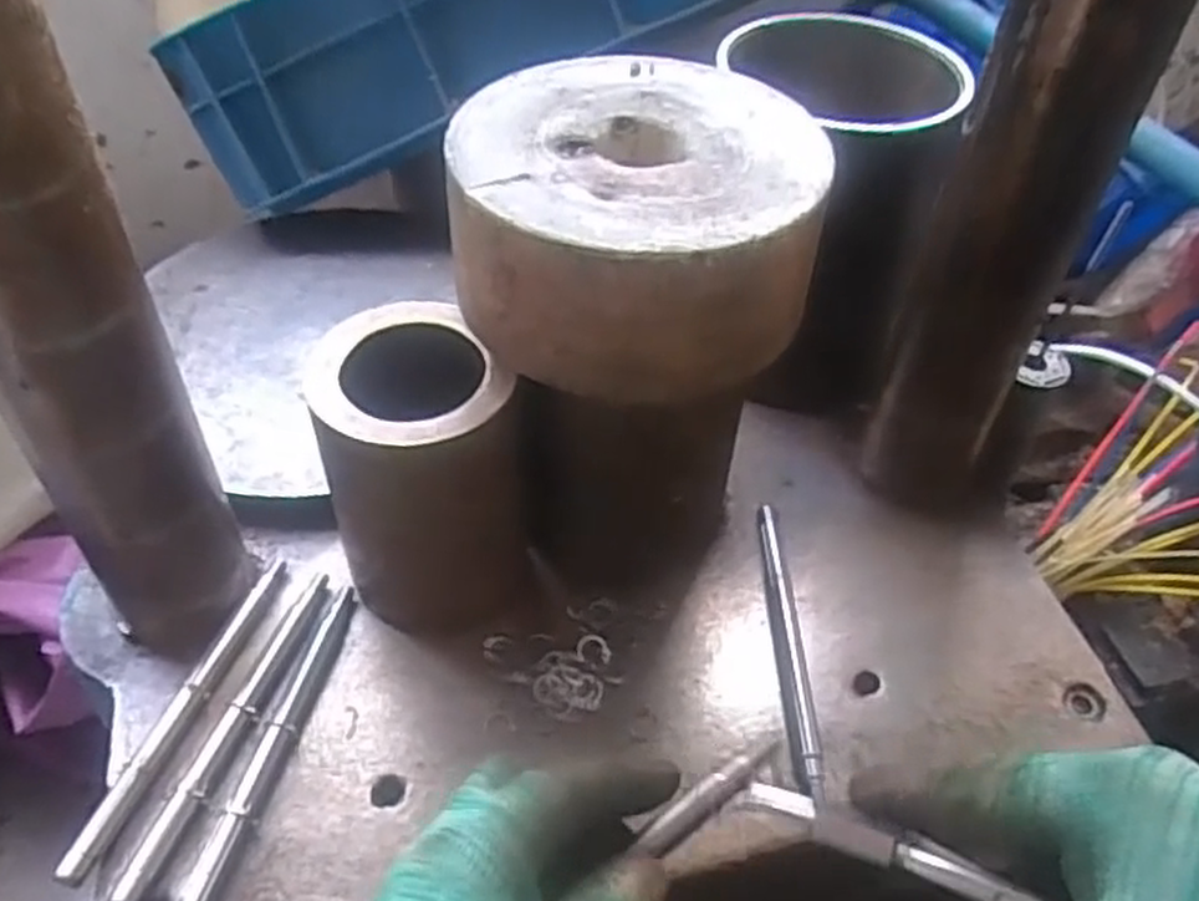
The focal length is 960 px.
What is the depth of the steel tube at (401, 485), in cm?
43.8
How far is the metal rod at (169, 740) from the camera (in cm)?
42.9
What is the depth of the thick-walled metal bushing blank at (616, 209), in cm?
38.8
